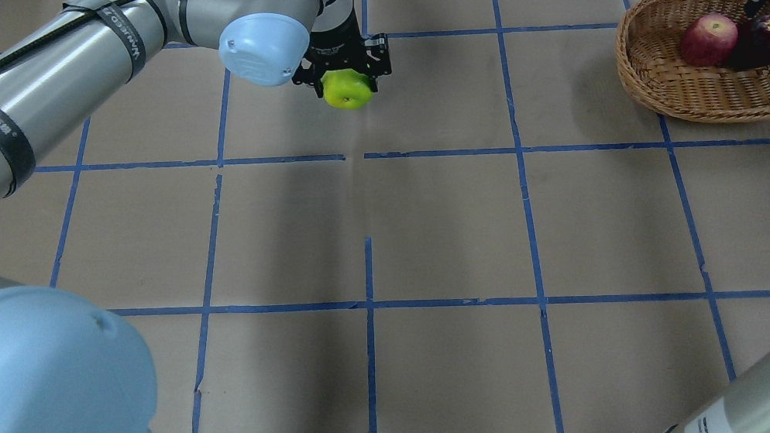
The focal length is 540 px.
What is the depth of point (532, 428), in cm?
70.6
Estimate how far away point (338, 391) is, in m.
0.740
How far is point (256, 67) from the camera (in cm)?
50.9
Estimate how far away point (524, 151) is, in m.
0.870
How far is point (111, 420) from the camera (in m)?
0.252
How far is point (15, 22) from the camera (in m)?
1.041
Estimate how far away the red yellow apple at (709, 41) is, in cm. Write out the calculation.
Opposite edges: (709, 15), (709, 67)
True span ≈ 8.2 cm
Span in the image = 67 - 15 = 52 px
Distance from the camera = focal length * true span / span in the image = 540 * 8.2 / 52 = 85.2 cm
